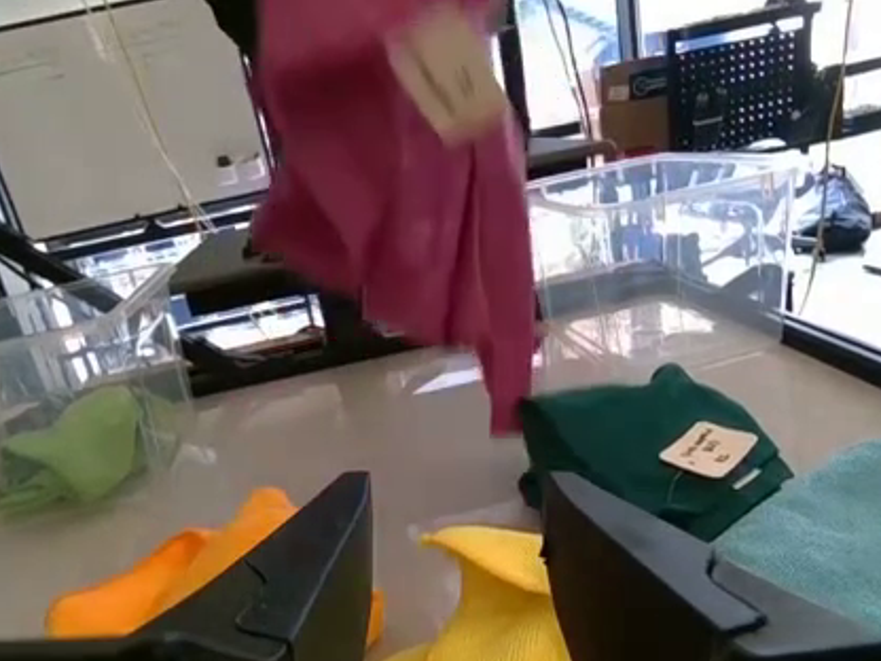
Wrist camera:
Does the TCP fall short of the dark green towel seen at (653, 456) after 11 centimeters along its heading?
Yes.

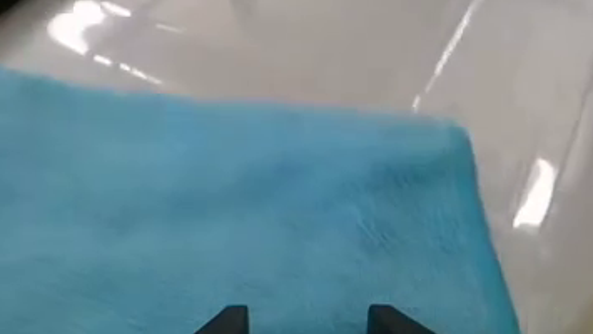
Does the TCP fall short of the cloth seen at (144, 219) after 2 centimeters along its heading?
Yes.

